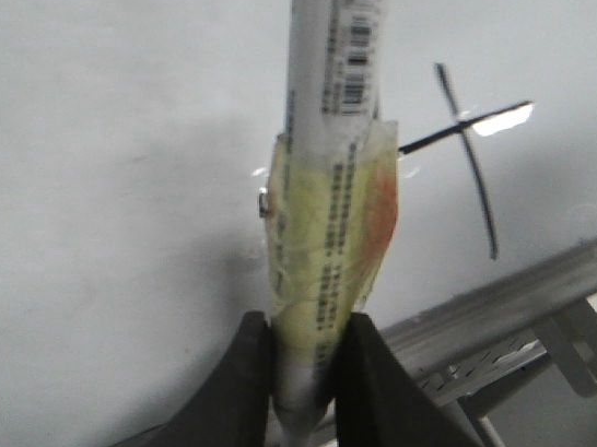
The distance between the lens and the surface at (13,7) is 12.9 cm.
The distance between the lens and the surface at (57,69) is 13.5 cm.
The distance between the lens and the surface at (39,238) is 13.8 cm.
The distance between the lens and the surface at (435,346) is 18.9 cm.
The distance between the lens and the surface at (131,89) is 14.2 cm.
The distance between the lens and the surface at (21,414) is 14.3 cm.
